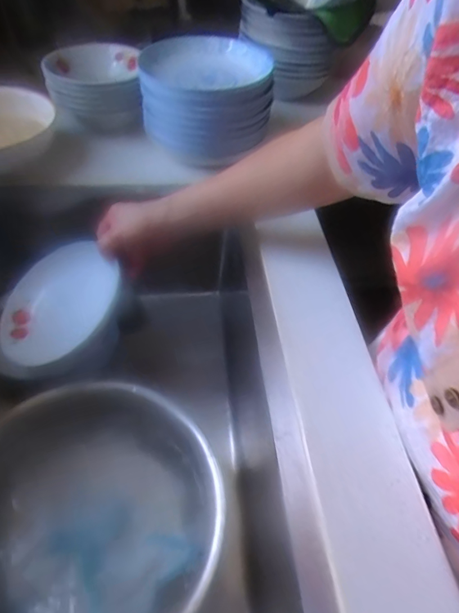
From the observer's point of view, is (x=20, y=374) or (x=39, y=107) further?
(x=39, y=107)

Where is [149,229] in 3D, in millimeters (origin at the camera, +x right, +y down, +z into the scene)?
(-90, -87, 464)

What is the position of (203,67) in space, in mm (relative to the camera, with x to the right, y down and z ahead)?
(-37, -333, 580)

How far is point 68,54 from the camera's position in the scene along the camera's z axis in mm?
583

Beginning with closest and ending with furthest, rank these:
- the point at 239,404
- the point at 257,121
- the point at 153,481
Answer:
1. the point at 153,481
2. the point at 257,121
3. the point at 239,404

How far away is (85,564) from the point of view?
40.5cm

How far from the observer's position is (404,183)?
314 mm

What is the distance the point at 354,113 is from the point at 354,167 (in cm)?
4.3

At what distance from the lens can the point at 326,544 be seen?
0.30 metres

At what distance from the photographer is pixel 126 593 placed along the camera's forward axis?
392mm

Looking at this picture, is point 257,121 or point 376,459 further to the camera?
point 257,121

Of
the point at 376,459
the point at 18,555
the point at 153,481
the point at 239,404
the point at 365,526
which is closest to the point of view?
the point at 365,526

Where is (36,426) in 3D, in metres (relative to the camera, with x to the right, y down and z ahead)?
(-0.208, 0.129, 0.446)

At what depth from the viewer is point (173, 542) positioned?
16.74 inches

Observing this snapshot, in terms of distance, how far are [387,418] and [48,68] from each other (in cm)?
58.9

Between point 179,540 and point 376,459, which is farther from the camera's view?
point 179,540

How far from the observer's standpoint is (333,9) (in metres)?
0.62

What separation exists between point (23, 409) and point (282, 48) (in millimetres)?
597

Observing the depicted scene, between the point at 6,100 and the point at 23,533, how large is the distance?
518 mm

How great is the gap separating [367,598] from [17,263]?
0.62 meters

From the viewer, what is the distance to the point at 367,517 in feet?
1.01

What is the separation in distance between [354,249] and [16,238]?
2.143ft

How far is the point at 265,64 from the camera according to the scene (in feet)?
1.87
